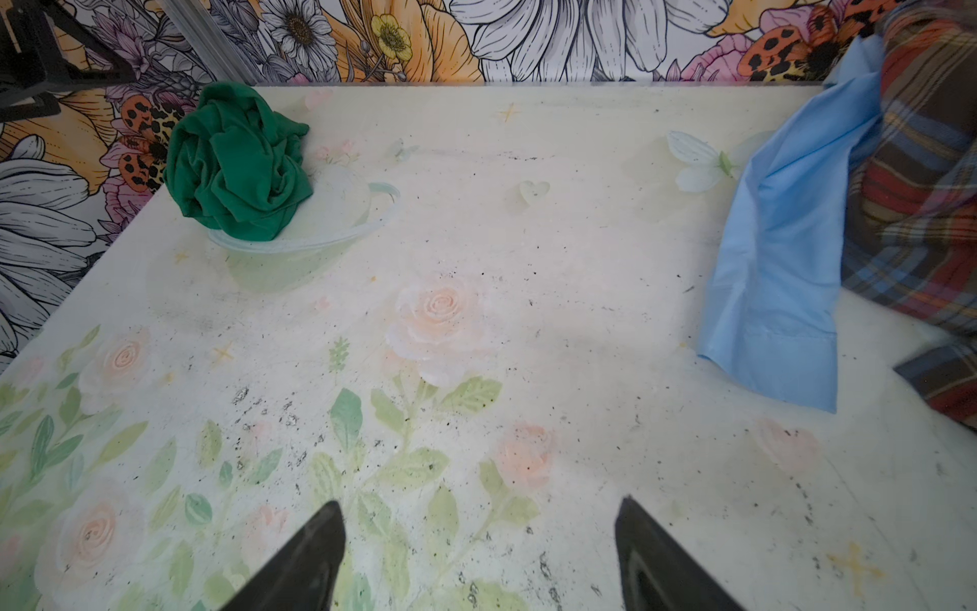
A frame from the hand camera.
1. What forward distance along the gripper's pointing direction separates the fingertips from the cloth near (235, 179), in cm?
35.4 cm
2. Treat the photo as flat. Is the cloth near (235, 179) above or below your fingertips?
above
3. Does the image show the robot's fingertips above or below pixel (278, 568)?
above
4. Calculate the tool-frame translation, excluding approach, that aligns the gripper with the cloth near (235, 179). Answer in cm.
left 27.1 cm and up 4.7 cm
